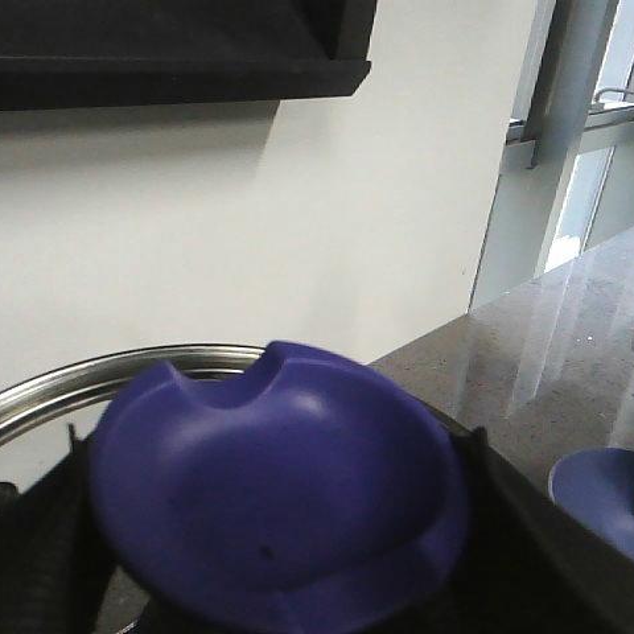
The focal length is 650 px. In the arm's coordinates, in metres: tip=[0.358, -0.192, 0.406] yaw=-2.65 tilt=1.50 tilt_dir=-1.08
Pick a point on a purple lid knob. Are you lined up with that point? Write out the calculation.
Purple lid knob: pixel (274, 490)
Where the gripper would land, going straight down: (286, 475)
Offset right in the image ~ -0.002 m
Offset up in the image ~ -0.012 m
Image right, in the arm's axes = (cos(yaw), sin(yaw)) = (cos(-2.65), sin(-2.65)) = (-0.882, -0.472)
Image up, in the arm's axes = (-sin(yaw), cos(yaw)) = (0.472, -0.882)
Move = offset right * image right + offset up * image up = -0.002 * (-0.882, -0.472) + (-0.012) * (0.472, -0.882) = (-0.004, 0.012) m
Target = tip + move = (0.358, -0.192) + (-0.004, 0.012) = (0.354, -0.180) m
Distance to move = sqrt((-0.004)**2 + 0.012**2) = 0.013 m
Lined up (within 0.02 m)? 0.013 < 0.02, so yes
